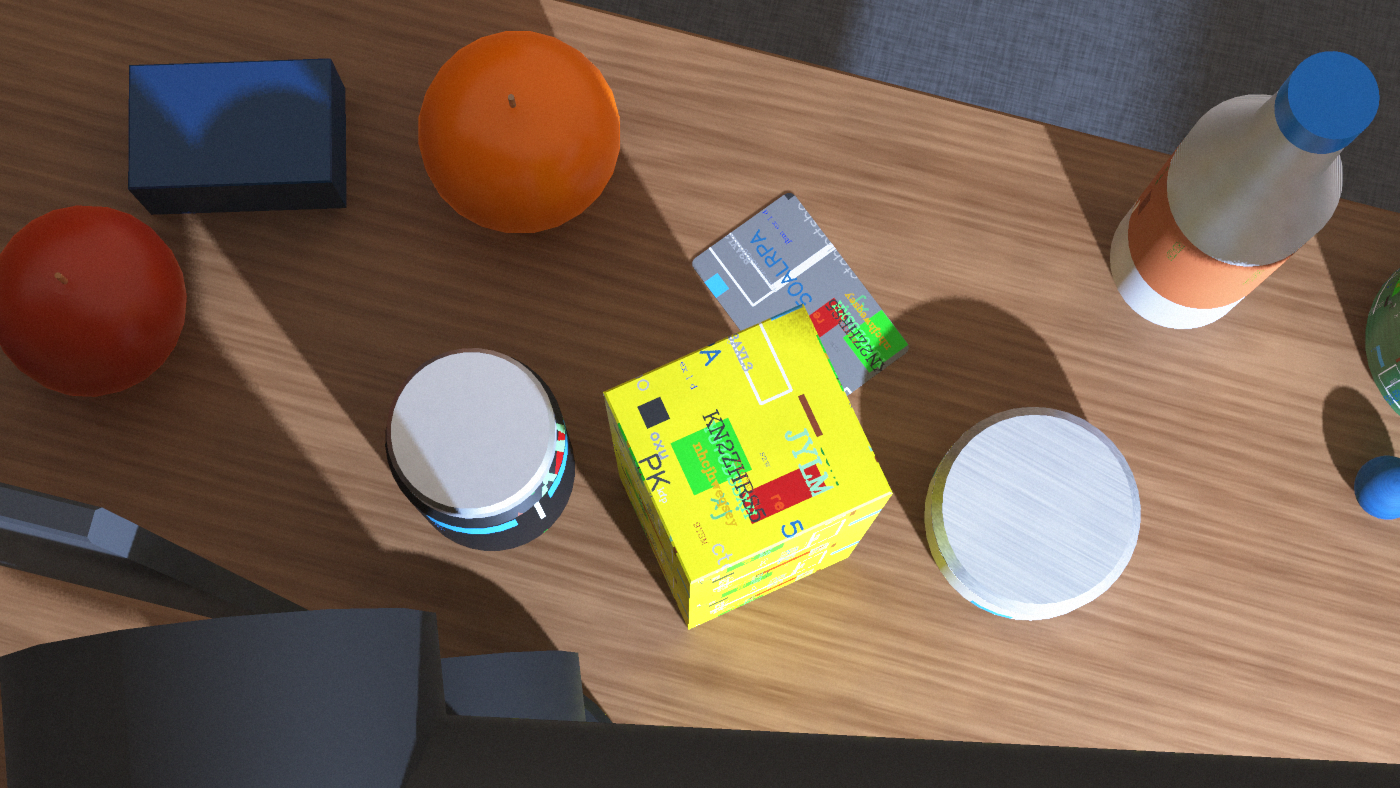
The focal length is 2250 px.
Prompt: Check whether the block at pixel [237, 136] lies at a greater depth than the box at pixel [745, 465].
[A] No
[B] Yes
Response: [B] Yes

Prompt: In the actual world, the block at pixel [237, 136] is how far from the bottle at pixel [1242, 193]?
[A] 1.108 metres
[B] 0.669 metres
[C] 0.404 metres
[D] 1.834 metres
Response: [C] 0.404 metres

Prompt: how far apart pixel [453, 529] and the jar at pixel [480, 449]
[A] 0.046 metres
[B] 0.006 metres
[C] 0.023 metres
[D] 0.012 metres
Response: [A] 0.046 metres

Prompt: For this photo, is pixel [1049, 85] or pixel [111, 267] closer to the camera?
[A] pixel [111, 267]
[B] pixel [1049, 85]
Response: [A] pixel [111, 267]

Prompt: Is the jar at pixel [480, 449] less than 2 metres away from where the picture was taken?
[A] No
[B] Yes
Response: [B] Yes

